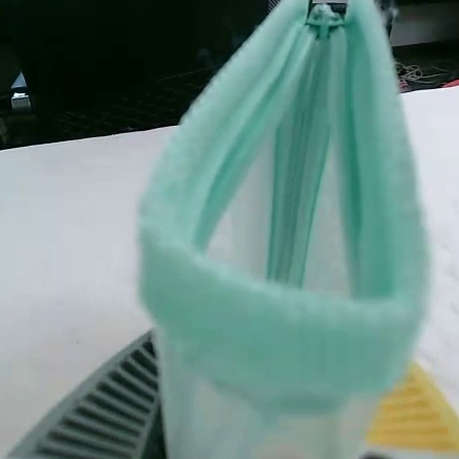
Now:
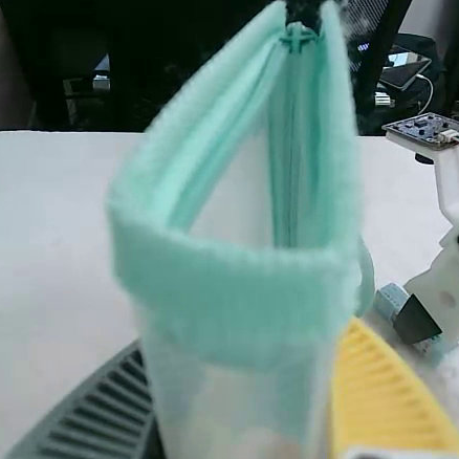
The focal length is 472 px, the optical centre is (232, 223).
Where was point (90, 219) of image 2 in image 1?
[21, 237]
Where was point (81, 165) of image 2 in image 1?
[5, 183]
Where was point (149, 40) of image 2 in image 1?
[65, 44]
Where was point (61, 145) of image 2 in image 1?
out of view
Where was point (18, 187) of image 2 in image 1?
out of view
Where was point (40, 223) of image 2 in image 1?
out of view
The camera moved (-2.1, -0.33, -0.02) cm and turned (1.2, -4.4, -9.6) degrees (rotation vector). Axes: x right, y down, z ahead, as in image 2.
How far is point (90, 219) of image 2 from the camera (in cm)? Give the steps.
Same point in image 1: (21, 237)
Lens distortion: small
With the camera's turn undone = (21, 237) rotated by (-1.2, 4.4, 9.6) degrees = (63, 215)
Disparity in x = 63 - 90 = -27 px
Pixels from centre = 63 - 232 = -169 px
Depth = (focal length × move right - pixels from centre × move ahead) / disparity = (472 × (-2.1) - (-169) × (-0.02)) / (-27) = (-991.2 - 3.38) / (-27) = -994.58 / (-27) = 36.8 cm
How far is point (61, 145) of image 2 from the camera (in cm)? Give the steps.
Same point in image 1: out of view, so can't triangulate
Depth ≈ 45.9 cm
